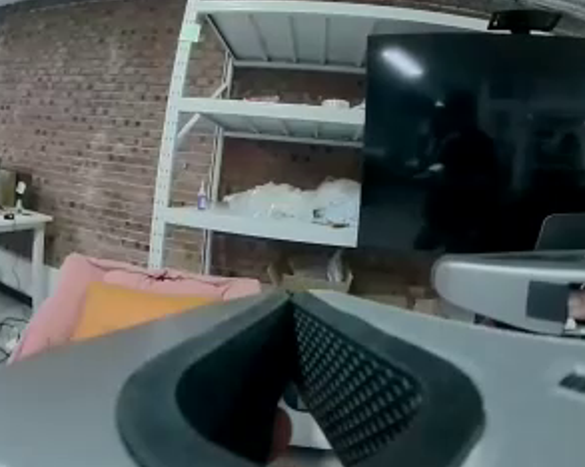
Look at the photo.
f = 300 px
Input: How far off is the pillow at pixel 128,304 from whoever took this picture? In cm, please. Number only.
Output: 79.9
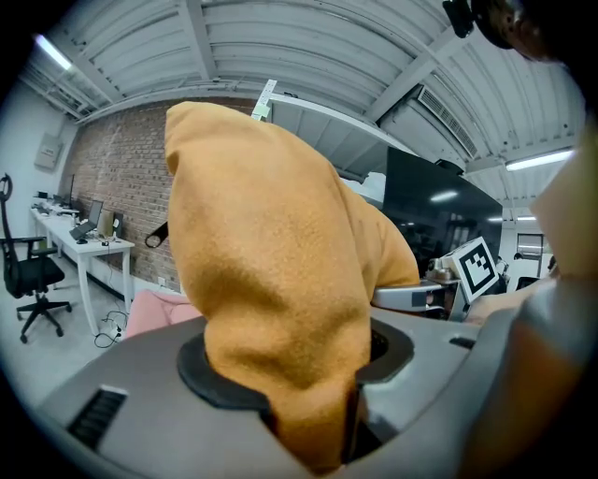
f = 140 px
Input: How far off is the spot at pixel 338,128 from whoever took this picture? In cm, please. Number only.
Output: 76.9
